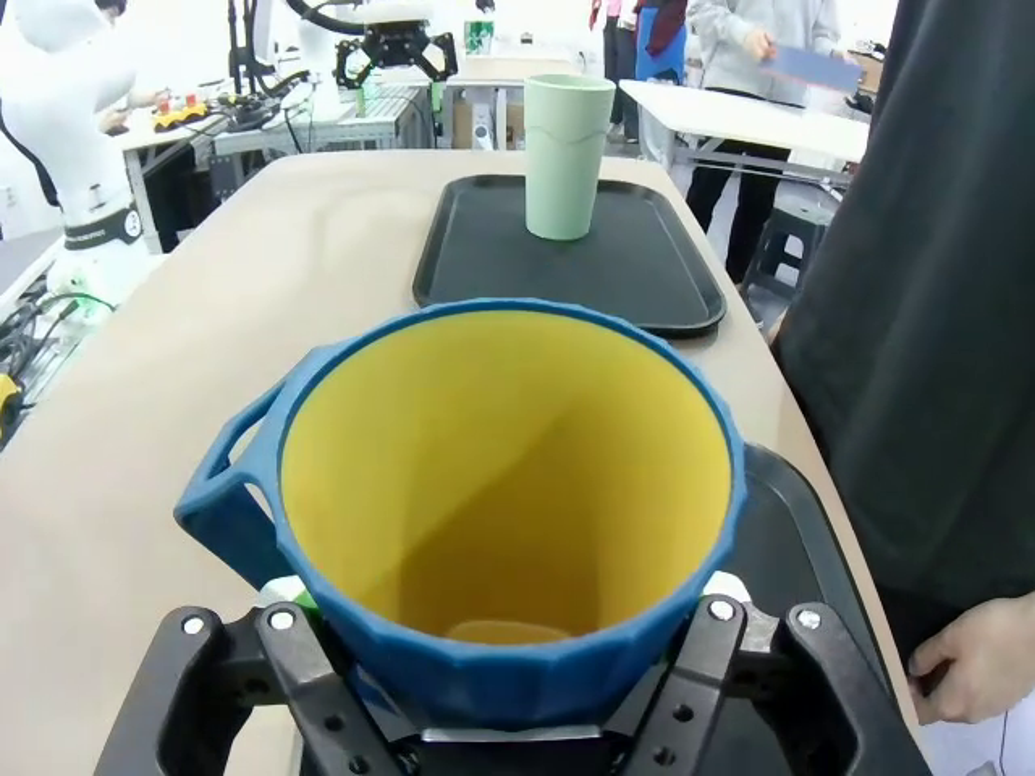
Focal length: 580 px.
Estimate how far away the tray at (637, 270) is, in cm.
57.4
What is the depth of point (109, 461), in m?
0.327
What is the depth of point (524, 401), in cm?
13.9
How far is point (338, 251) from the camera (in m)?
0.554
